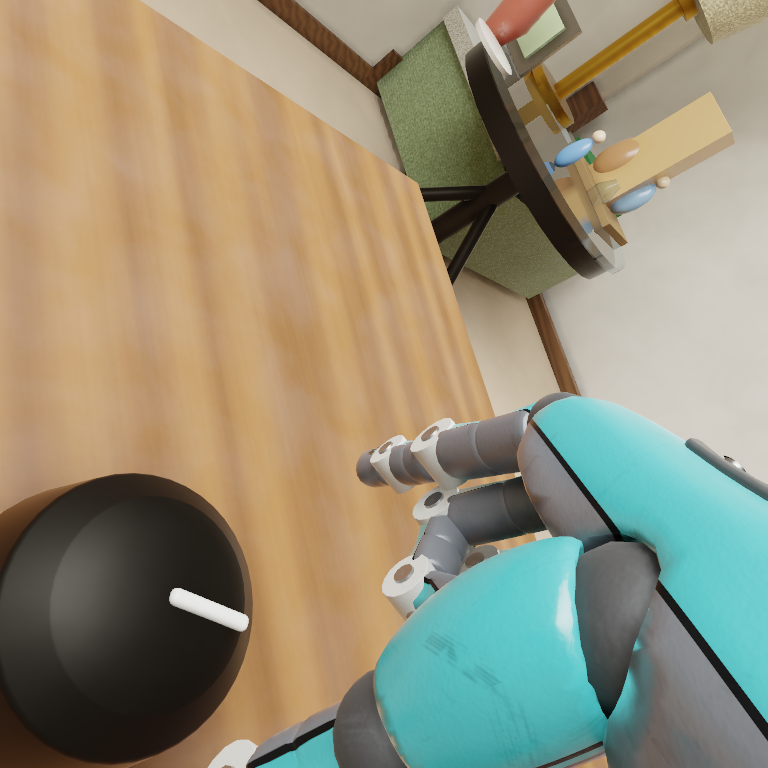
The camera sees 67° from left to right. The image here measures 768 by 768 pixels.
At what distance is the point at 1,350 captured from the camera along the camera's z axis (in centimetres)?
20.8

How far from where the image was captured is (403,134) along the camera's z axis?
273.3 centimetres

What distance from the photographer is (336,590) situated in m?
0.289

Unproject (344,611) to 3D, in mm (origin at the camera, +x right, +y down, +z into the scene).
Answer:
(-20, 114, 288)

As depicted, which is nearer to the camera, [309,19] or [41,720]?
[41,720]

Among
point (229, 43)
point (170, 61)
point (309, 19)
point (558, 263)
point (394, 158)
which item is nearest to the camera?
point (170, 61)

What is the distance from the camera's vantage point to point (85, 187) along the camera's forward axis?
26.5 centimetres

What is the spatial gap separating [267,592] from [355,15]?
2.827m

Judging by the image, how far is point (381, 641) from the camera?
300 millimetres

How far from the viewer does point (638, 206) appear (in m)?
2.211

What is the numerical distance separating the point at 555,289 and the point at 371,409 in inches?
134.41

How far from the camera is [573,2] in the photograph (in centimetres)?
274.6

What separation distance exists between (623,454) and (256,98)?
423 millimetres

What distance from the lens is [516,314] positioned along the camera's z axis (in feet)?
10.914

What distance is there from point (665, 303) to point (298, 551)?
3.346m

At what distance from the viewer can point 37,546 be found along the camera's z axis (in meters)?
0.151

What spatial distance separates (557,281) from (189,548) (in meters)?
3.379

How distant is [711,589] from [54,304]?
0.248m

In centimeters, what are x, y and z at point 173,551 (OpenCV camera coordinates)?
(-6.2, 4.9, 17.0)

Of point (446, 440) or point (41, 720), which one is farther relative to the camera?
point (41, 720)

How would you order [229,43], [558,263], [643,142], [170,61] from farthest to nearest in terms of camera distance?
[558,263], [643,142], [229,43], [170,61]

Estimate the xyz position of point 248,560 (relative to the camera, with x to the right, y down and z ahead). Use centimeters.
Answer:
(-6.0, 7.8, 25.6)

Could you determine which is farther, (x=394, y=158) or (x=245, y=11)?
(x=394, y=158)
